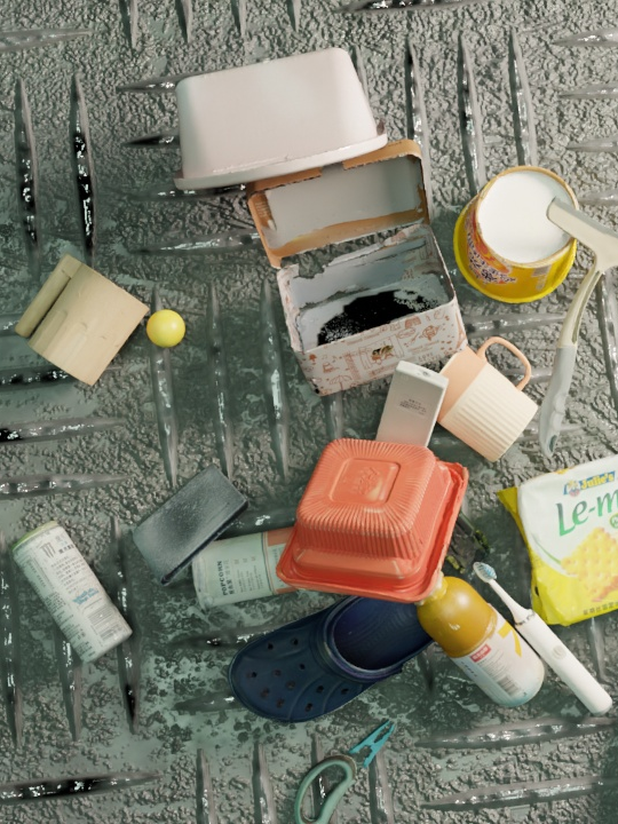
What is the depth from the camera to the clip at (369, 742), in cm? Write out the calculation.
Edges: (351, 757), (395, 722)
Physical size parallel to the image plane ≈ 6.0 cm
Size in the image = √((395 − 351)² + (757 − 722)²) = 56 px
Focal length ≈ 1050 px
Depth = focal length × physical size / size in the image = 1050 × 6.0 / 56 = 112.5 cm
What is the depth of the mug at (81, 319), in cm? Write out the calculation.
Edges: (109, 280), (50, 363)
Physical size parallel to the image plane ≈ 10.9 cm
Size in the image = √((109 − 50)² + (363 − 280)²) = 102 px
Depth = focal length × physical size / size in the image = 1050 × 10.9 / 102 = 112.2 cm
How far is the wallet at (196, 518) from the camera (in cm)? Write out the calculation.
Edges: (145, 561), (231, 481)
Physical size parallel to the image plane ≈ 12.3 cm
Size in the image = √((231 − 145)² + (561 − 481)²) = 117 px
Depth = focal length × physical size / size in the image = 1050 × 12.3 / 117 = 110.4 cm
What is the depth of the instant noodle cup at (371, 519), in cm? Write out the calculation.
Edges: (398, 442), (355, 596)
Physical size parallel to the image plane ≈ 15.9 cm
Size in the image = √((398 − 355)² + (596 − 442)²) = 160 px
Depth = focal length × physical size / size in the image = 1050 × 15.9 / 160 = 104.3 cm
